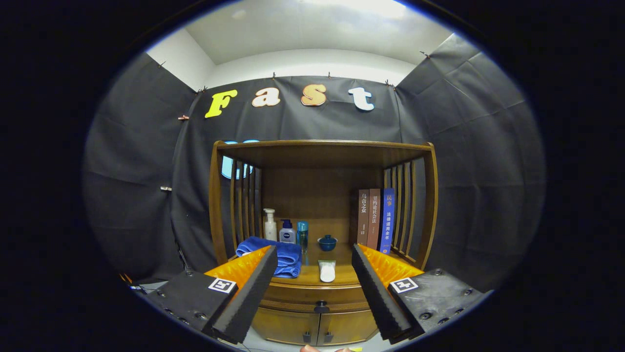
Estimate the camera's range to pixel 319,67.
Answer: 116.2 cm
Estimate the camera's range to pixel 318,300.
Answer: 29.6 cm
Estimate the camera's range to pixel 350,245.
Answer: 57.4 cm
